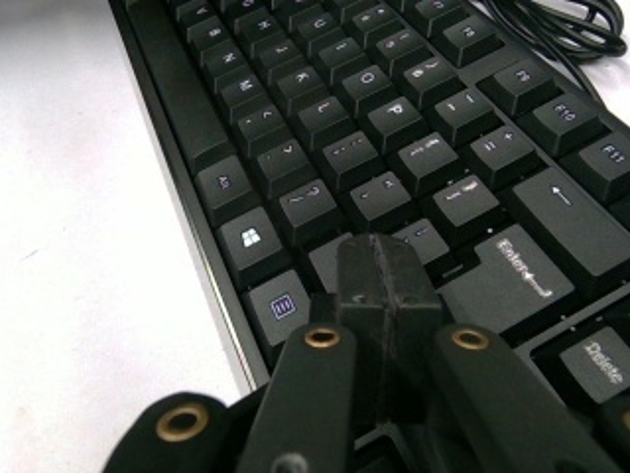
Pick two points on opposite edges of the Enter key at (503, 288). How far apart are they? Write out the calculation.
Actual size ≈ 2.1 cm
Edges: (478, 260), (538, 327)
Apparent size = √((538 − 478)² + (327 − 260)²) = 90 px
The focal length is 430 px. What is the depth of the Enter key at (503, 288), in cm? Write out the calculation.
Depth = focal length × actual size / apparent size = 430 × 2.1 / 90 = 10.0 cm
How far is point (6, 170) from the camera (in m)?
0.182
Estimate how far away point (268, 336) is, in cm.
10.9
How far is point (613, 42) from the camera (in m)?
0.155
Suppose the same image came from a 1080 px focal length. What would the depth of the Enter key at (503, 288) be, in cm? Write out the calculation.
Depth = focal length × actual size / apparent size = 1080 × 2.1 / 90 = 25.2 cm
